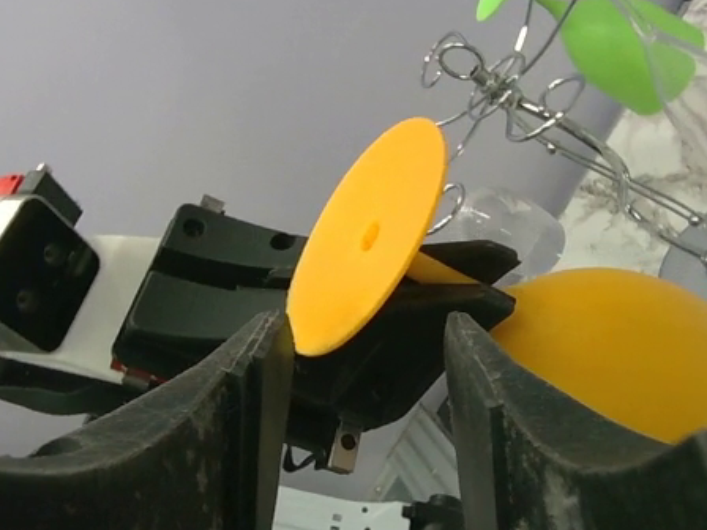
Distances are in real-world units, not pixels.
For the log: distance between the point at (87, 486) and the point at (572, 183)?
881 mm.
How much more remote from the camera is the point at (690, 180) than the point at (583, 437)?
589 mm.
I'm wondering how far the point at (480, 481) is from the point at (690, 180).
684 mm.
